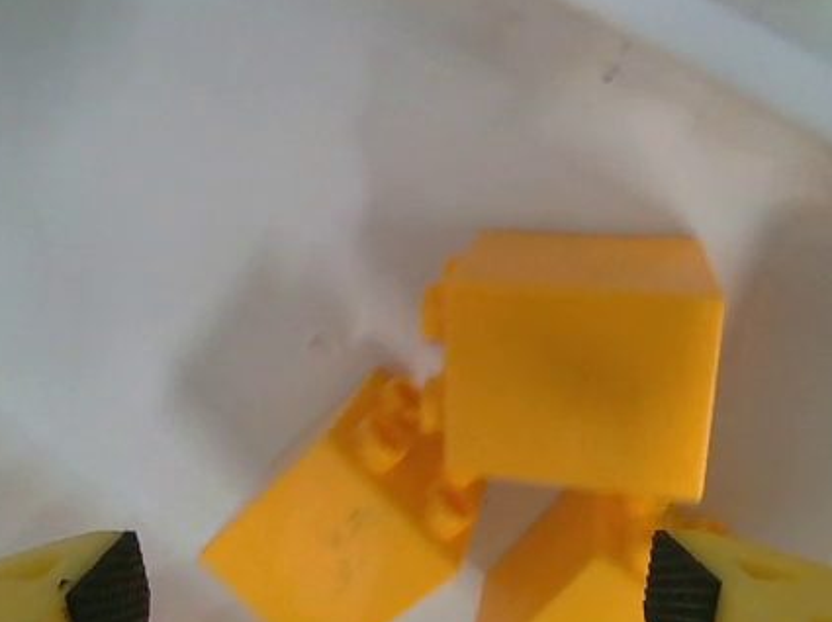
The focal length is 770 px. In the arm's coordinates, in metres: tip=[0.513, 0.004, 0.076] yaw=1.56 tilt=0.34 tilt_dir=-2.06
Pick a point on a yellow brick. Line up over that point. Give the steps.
Yellow brick: pixel (582, 339)
Going straight down, the gripper lands at: (451, 456)
Error right in the picture ≈ 0.019 m
Error up in the picture ≈ 0.021 m
Picture right, in the arm's axes = (cos(yaw), sin(yaw)) = (cos(1.56), sin(1.56)) = (0.011, 1.000)
Picture up, in the arm's axes = (-sin(yaw), cos(yaw)) = (-1.000, 0.011)
Move = error right × picture right + error up × picture up = 0.019 × (0.011, 1.000) + 0.021 × (-1.000, 0.011) = (-0.021, 0.019) m
Target = tip + move = (0.513, 0.004) + (-0.021, 0.019) = (0.492, 0.023) m
Length of the move = √((-0.021)² + 0.019²) = 0.028 m
Already lined up (within 0.02 m)? 0.028 ≥ 0.02, so no
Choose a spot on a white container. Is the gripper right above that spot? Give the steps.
White container: pixel (151, 90)
Going straight down, the gripper lands at: (451, 456)
Error right in the picture ≈ -0.068 m
Error up in the picture ≈ 0.052 m
Picture right, in the arm's axes = (cos(yaw), sin(yaw)) = (cos(1.56), sin(1.56)) = (0.011, 1.000)
Picture up, in the arm's axes = (-sin(yaw), cos(yaw)) = (-1.000, 0.011)
Move = error right × picture right + error up × picture up = -0.068 × (0.011, 1.000) + 0.052 × (-1.000, 0.011) = (-0.053, -0.067) m
Target = tip + move = (0.513, 0.004) + (-0.053, -0.067) = (0.460, -0.063) m
Length of the move = √((-0.053)² + (-0.067)²) = 0.085 m
Lined up (within 0.02 m)? 0.085 ≥ 0.02, so no
